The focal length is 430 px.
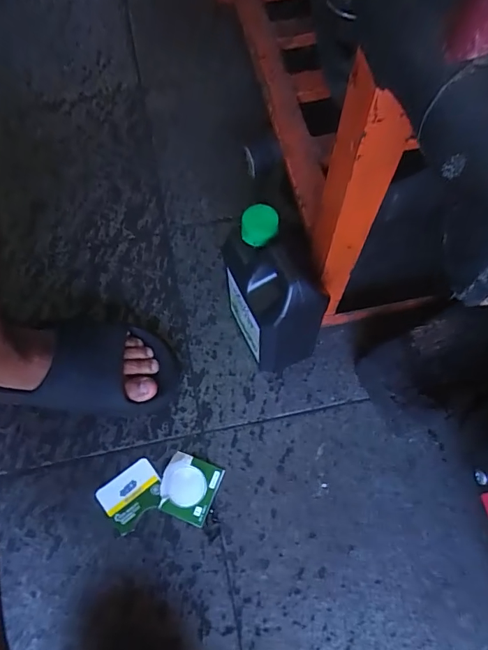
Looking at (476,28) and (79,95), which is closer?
(476,28)

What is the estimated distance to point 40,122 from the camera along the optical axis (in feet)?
2.454

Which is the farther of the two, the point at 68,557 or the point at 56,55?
the point at 56,55

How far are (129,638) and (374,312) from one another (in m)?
0.454

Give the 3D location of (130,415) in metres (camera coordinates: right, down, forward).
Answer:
(-0.135, 0.109, 0.503)

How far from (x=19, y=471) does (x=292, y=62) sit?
1.988ft

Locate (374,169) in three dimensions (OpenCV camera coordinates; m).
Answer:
(0.087, -0.102, 0.303)

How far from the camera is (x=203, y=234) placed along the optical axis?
628mm

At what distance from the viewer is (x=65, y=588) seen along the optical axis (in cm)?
42.8

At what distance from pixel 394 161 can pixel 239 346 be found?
302 mm

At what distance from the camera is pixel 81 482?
0.477 m

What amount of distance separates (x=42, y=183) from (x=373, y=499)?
0.631m

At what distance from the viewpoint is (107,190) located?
2.219ft

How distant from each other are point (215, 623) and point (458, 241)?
42.6 centimetres

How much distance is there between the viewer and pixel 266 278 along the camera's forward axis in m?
0.412

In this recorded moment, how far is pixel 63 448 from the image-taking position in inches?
19.44

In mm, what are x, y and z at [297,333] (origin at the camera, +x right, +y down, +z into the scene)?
(54, 10, 440)

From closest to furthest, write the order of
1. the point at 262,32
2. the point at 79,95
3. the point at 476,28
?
the point at 476,28 → the point at 262,32 → the point at 79,95

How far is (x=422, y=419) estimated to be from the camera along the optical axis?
0.453 meters

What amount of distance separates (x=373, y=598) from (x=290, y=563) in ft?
0.293

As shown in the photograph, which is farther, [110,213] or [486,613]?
[110,213]

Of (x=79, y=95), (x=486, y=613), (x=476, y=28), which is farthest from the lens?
(x=79, y=95)

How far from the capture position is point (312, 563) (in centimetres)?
43.3
